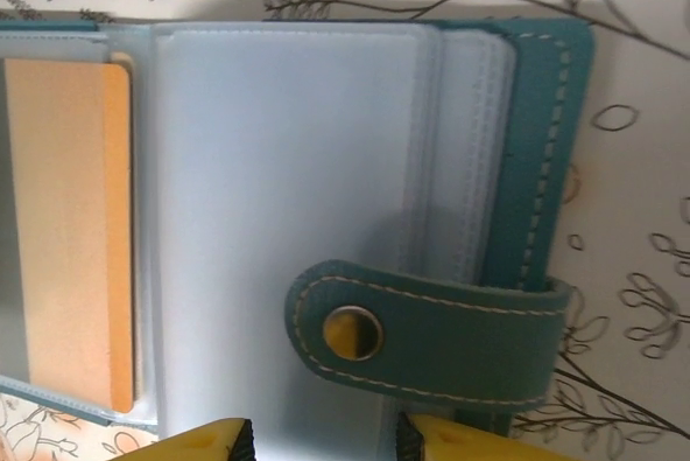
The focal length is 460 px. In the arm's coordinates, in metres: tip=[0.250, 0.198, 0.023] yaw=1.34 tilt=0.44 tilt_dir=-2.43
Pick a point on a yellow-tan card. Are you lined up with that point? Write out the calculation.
Yellow-tan card: pixel (41, 126)
Where the gripper would land: (328, 433)
Error right in the image ≈ -0.069 m
Error up in the image ≈ 0.066 m
Image right, in the arm's axes = (cos(yaw), sin(yaw)) = (cos(1.34), sin(1.34)) = (0.229, 0.973)
Image up, in the arm's axes = (-sin(yaw), cos(yaw)) = (-0.973, 0.229)
Move = error right * image right + error up * image up = -0.069 * (0.229, 0.973) + 0.066 * (-0.973, 0.229) = (-0.080, -0.052) m
New position = tip + move = (0.250, 0.198) + (-0.080, -0.052) = (0.170, 0.146) m
Distance to move = sqrt((-0.080)^2 + (-0.052)^2) = 0.095 m
Lined up (within 0.02 m)? 0.095 >= 0.02, so no
